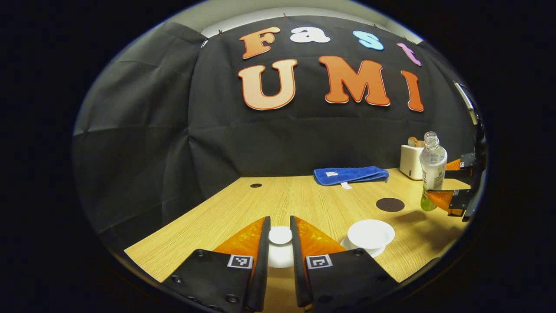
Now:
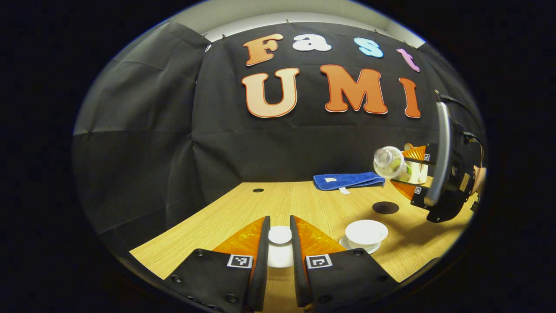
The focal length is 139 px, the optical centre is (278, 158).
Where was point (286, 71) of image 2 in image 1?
[284, 62]
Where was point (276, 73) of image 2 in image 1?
[273, 64]
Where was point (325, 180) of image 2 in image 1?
[326, 174]
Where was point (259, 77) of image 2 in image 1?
[255, 69]
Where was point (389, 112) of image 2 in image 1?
[392, 104]
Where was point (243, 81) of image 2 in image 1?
[239, 73]
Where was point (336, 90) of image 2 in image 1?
[336, 81]
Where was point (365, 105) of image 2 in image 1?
[367, 97]
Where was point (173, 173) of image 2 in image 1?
[169, 169]
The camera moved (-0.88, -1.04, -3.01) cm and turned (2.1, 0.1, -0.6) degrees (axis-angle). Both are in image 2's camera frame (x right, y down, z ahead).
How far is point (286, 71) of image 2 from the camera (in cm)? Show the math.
Same point in image 1: (284, 62)
Lens distortion: too large to triangulate
Estimated depth ≈ 60.9 cm
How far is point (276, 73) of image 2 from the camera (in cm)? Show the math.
Same point in image 1: (273, 64)
Lens distortion: too large to triangulate
Estimated depth ≈ 61.9 cm
